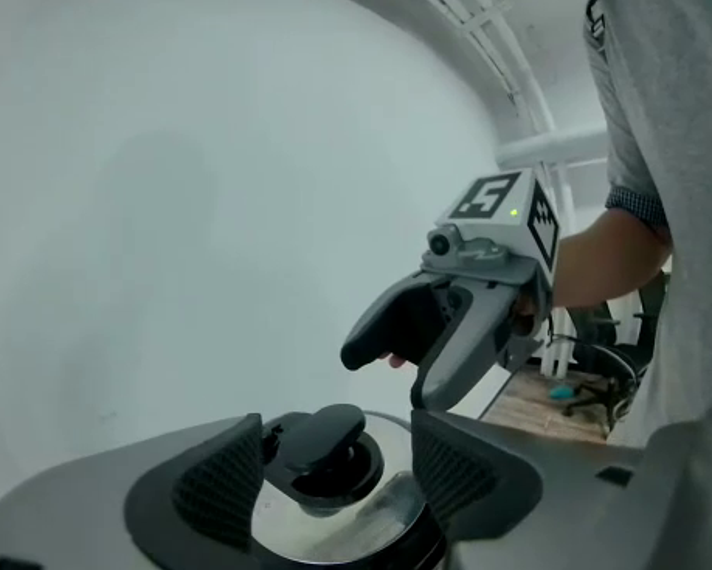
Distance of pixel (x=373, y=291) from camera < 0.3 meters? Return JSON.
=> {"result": false}
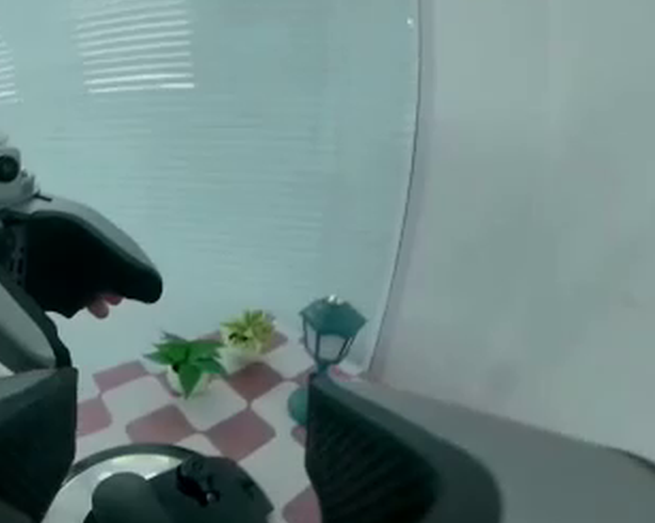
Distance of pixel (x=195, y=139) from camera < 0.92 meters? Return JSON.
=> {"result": true}
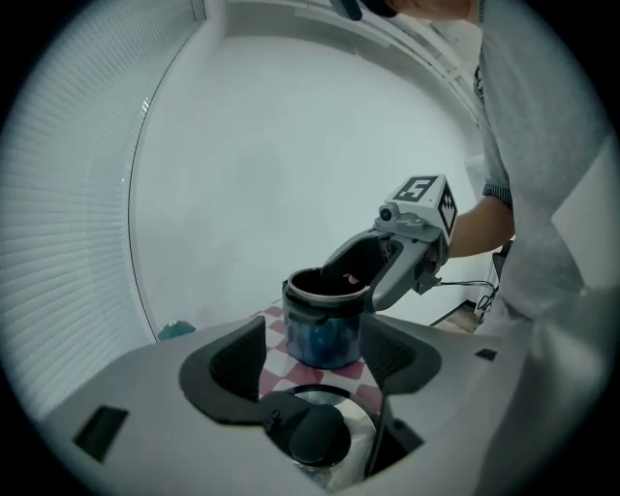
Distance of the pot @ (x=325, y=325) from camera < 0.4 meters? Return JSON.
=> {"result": true}
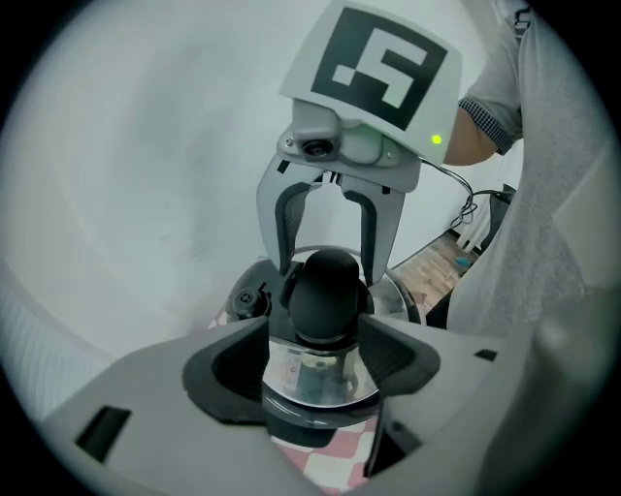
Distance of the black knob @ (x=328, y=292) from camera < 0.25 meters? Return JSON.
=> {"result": true}
